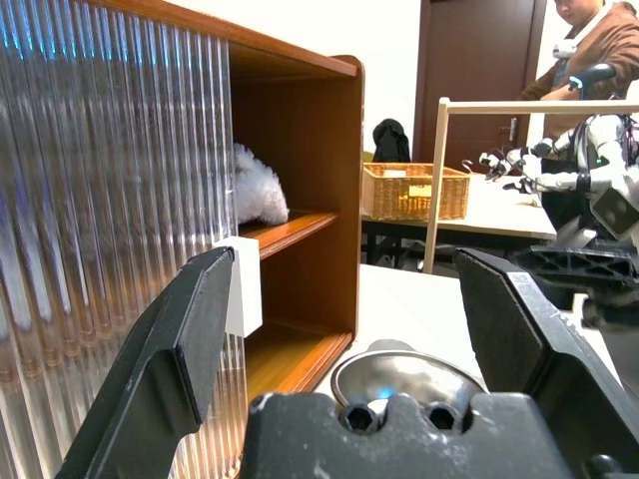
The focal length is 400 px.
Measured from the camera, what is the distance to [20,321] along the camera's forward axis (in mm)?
152

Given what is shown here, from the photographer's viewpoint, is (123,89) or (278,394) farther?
(123,89)

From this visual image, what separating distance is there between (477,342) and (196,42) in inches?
8.15

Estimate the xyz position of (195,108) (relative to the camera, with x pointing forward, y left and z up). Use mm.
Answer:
(219, 70, 75)

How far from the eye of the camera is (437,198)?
1141mm

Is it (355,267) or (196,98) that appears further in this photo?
(355,267)

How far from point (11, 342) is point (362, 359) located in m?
0.307

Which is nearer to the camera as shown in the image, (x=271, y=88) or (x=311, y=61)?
(x=311, y=61)

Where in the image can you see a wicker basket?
(415, 191)

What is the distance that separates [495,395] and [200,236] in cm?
20.0

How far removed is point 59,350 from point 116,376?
129 mm

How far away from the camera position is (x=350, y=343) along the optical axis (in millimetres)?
514

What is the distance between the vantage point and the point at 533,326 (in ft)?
0.246

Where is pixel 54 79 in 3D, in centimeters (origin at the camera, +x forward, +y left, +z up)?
(15.3, 10.5, 6.4)

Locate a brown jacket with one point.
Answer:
(599,46)

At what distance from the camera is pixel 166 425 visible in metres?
0.074

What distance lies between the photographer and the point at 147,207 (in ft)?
0.652

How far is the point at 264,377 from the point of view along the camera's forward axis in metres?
0.411

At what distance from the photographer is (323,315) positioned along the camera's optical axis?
0.515m
